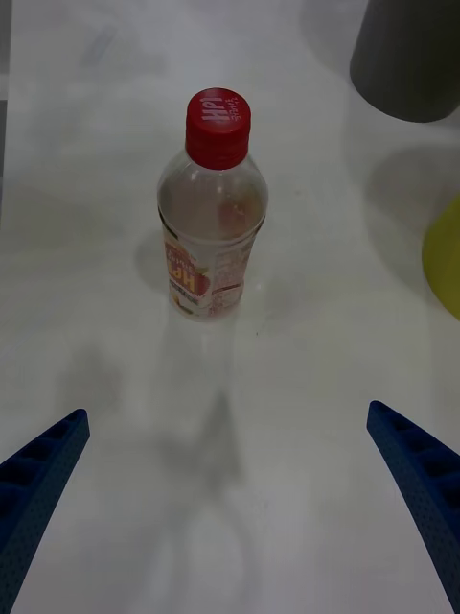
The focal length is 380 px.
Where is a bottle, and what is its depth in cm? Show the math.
Position in the image: (211, 224)
Endpoints: (158, 211), (267, 196)
Size in the image = √((267 - 158)² + (211 - 196)²) = 110 px
Actual size ≈ 6.5 cm
Depth = focal length · actual size / size in the image = 380 · 6.5 / 110 = 22.5 cm
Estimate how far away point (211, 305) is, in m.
0.313
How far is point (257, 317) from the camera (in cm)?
35.9
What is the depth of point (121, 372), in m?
0.326
